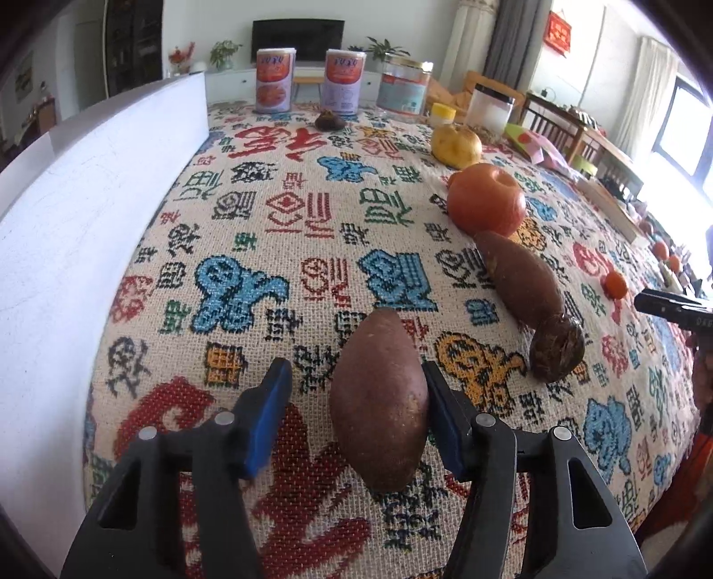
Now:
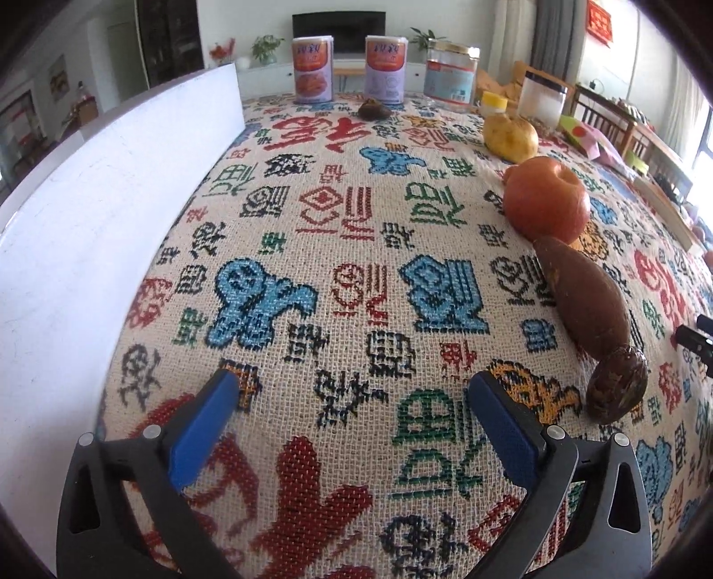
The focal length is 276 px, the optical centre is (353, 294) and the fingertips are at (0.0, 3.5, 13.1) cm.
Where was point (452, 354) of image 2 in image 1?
[408, 328]
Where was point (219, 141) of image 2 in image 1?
[187, 148]
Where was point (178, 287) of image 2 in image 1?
[159, 283]
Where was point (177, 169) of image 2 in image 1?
[152, 173]
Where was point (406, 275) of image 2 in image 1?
[364, 266]
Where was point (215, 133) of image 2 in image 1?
[184, 141]
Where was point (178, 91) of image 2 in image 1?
[157, 97]
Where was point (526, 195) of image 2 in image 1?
[467, 197]
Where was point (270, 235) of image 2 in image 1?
[242, 235]
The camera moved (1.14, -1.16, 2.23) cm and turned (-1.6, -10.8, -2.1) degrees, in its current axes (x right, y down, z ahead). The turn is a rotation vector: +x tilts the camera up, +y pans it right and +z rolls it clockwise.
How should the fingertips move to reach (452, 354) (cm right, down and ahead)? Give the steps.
Match in image 1: (408, 328)
Lens distortion: too large to triangulate
Depth by eye: about 11.9 cm
Right of the camera: about 4.6 cm
Down from the camera: about 2.7 cm
From the fingertips = (right, down, depth) - fingertips = (4.6, 2.7, 11.9) - (0.0, 3.5, 13.1) = (4.6, -0.8, -1.2) cm
Between the fingers? maybe
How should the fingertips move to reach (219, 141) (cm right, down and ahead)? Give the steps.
Match in image 1: (187, 148)
Lens distortion: too large to triangulate
Depth by eye: about 23.7 cm
Right of the camera: about -14.3 cm
Down from the camera: about -16.4 cm
From the fingertips = (right, down, depth) - fingertips = (-14.3, -16.4, 23.7) - (0.0, 3.5, 13.1) = (-14.3, -19.9, 10.6) cm
Between the fingers? no
